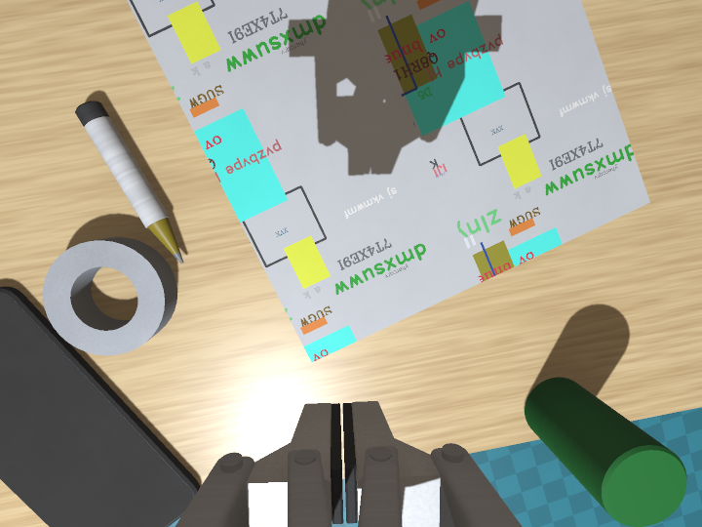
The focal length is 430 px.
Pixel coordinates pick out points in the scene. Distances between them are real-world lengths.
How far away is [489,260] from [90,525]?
267mm

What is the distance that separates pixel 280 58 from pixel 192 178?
76 mm

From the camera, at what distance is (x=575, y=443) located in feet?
0.669

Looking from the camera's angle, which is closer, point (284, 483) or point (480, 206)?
point (284, 483)

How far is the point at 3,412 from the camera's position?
0.226 meters

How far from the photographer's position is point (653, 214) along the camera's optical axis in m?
0.242

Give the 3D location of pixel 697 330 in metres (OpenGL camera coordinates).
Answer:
(0.205, -0.039, -0.254)

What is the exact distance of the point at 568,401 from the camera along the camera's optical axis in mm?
225

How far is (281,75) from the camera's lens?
0.219 metres

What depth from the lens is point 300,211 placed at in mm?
229

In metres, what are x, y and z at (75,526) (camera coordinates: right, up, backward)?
(-0.153, -0.146, -0.238)

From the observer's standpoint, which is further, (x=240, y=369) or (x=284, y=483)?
(x=240, y=369)

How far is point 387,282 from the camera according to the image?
0.238 metres

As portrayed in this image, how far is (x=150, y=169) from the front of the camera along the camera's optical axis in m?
0.222

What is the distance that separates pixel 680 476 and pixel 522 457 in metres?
0.089

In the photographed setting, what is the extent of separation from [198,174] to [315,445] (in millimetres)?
169

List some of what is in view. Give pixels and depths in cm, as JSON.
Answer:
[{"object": "marker", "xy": [128, 173], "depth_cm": 20.9}, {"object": "phone", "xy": [77, 435], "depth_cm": 23.1}, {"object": "cylinder", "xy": [606, 453], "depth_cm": 18.6}]
